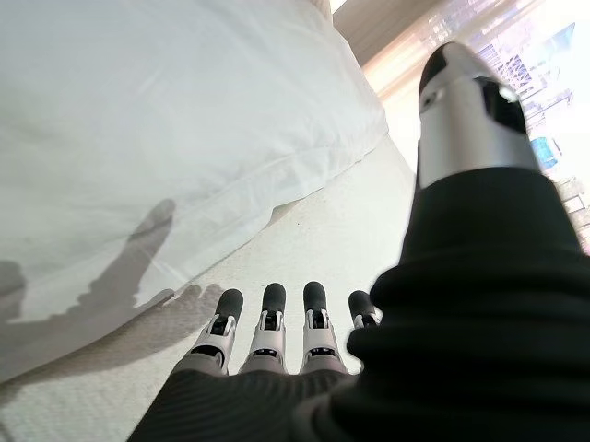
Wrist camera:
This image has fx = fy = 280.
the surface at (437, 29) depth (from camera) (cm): 187
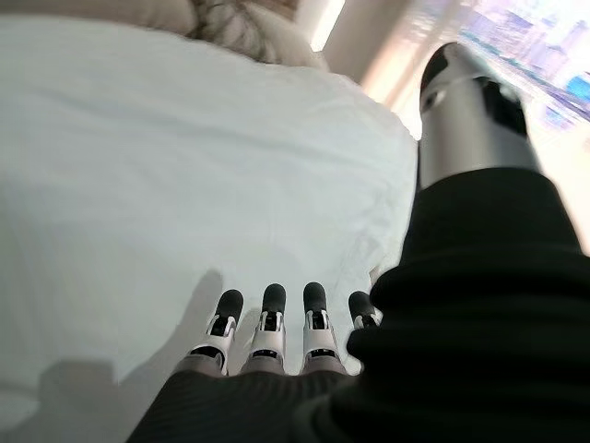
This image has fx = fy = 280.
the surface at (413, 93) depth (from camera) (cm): 212
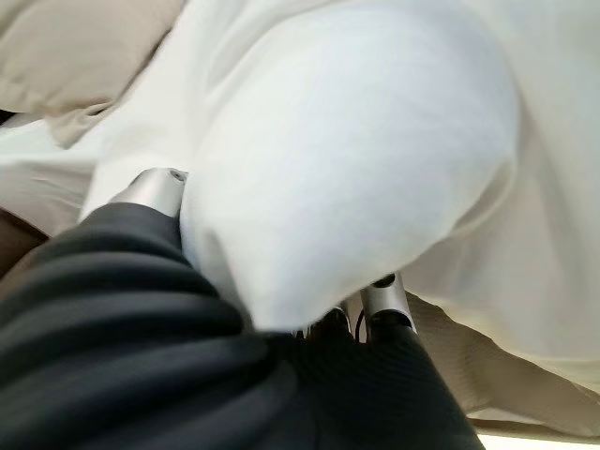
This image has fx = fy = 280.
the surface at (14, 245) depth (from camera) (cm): 47
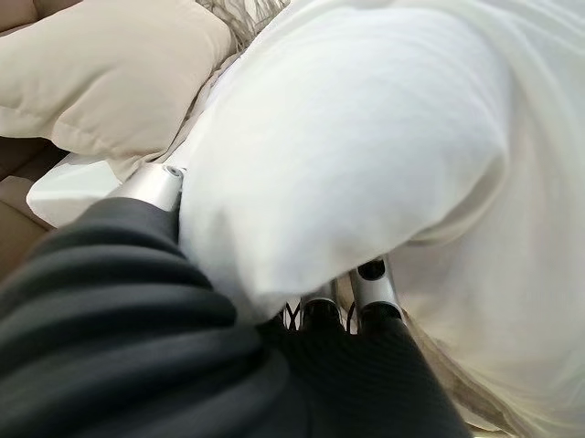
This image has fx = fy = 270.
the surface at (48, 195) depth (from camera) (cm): 50
